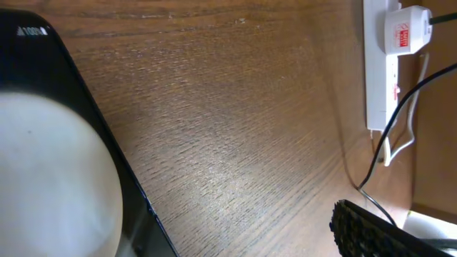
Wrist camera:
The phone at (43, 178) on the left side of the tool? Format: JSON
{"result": true}

